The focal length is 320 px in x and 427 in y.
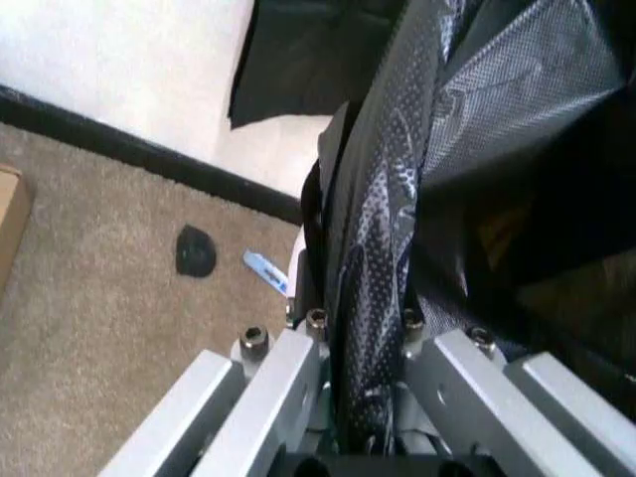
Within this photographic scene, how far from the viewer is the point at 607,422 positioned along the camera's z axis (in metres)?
0.064

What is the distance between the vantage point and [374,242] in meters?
0.084

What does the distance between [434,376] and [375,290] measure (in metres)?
0.022

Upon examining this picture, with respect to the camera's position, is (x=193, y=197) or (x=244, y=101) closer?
(x=244, y=101)

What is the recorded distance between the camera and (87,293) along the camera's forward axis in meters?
0.402

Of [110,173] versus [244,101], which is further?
[110,173]

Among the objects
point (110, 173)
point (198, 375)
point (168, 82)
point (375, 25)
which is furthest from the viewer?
point (110, 173)

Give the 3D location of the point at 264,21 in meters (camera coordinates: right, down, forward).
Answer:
(-0.041, -0.131, 0.254)

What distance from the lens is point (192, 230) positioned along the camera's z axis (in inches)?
19.64

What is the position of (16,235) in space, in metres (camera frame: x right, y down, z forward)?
(-0.350, -0.005, 0.370)

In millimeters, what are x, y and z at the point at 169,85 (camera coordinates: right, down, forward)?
(-174, -138, 378)

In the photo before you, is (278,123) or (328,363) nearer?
(328,363)

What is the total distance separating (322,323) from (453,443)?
0.042 meters

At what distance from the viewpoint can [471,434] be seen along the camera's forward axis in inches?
2.74

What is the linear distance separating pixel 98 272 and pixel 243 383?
0.422 meters

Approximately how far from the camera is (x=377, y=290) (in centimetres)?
8.3

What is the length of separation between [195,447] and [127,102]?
422 mm

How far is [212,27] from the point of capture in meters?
0.326

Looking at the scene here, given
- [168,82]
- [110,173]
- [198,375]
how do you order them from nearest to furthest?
[198,375]
[168,82]
[110,173]

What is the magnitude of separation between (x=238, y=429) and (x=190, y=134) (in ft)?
1.429

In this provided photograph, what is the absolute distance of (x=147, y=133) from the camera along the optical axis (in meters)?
0.438

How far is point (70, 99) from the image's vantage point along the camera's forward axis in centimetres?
39.2

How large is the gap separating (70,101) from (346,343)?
18.29 inches
